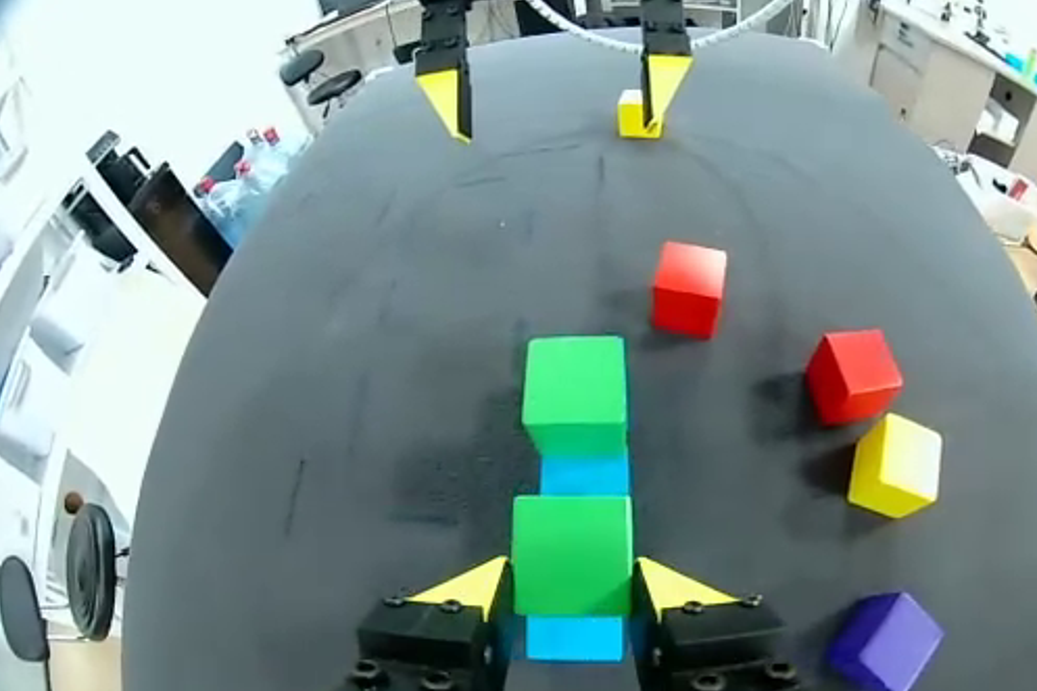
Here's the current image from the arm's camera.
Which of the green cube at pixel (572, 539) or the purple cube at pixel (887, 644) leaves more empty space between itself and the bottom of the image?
the green cube

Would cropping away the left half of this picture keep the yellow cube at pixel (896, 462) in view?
yes

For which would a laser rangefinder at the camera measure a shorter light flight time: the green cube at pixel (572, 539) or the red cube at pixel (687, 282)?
the green cube

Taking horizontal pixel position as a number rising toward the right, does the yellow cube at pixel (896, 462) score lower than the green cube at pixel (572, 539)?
no

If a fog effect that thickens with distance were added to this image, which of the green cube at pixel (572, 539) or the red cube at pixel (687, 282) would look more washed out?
the red cube

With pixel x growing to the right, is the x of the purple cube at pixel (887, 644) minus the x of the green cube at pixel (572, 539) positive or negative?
positive

